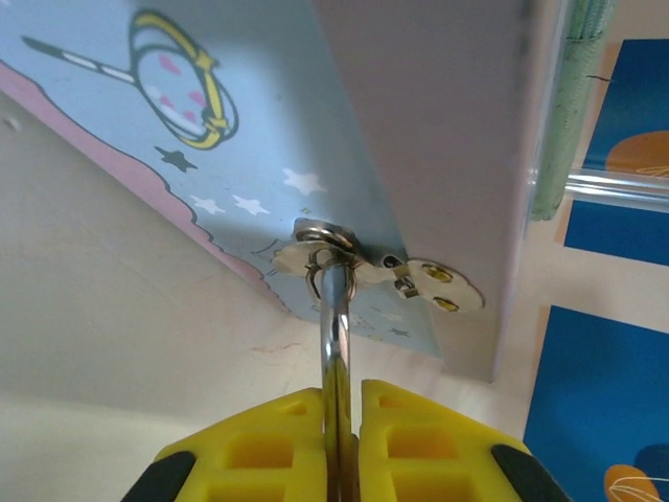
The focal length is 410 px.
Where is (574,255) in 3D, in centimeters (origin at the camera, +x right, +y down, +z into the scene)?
(40.6, 1.2, 69.3)

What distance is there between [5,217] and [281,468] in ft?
0.206

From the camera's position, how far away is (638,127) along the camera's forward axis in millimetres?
611

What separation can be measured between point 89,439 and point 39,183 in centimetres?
5.9

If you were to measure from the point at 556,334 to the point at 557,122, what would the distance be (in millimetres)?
545

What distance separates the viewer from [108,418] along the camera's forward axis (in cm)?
9.7

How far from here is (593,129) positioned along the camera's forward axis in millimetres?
643

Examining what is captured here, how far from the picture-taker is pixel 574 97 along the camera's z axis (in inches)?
7.19

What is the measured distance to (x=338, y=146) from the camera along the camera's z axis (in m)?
0.061

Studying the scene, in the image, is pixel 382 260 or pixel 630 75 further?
pixel 630 75

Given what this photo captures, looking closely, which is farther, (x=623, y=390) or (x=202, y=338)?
(x=623, y=390)

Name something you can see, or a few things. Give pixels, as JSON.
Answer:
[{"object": "pale-blue cartoon tin", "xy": [199, 114]}]

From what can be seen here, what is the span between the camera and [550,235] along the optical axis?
2.363 feet

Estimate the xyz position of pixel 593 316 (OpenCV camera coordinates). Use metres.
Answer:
(0.406, 0.107, 0.642)

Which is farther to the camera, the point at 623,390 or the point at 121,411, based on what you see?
the point at 623,390

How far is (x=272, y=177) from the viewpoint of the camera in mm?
72

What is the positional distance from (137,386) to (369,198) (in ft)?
0.256

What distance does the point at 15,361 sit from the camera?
0.076m
